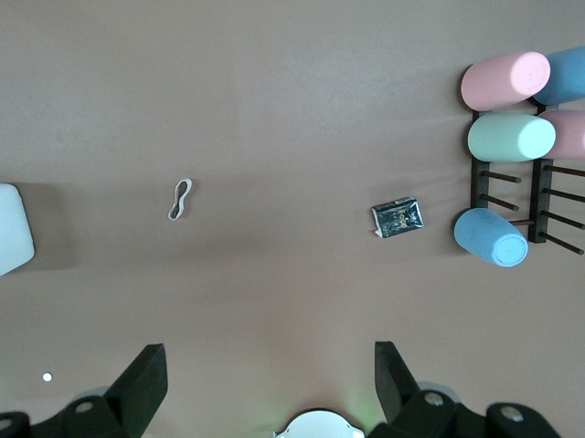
The distance between the camera and the spot at pixel (x=130, y=254) comes out to 0.635 m.
The distance between the camera and the spot at pixel (x=206, y=402) comes out to 0.723 m.
The distance between the camera and the spot at pixel (x=466, y=157) comes out to 0.594 m.
The distance between the camera and the spot at pixel (x=334, y=183) comes out to 0.604 m.
The distance between the camera and the spot at pixel (x=567, y=330) comes out to 0.683 m.
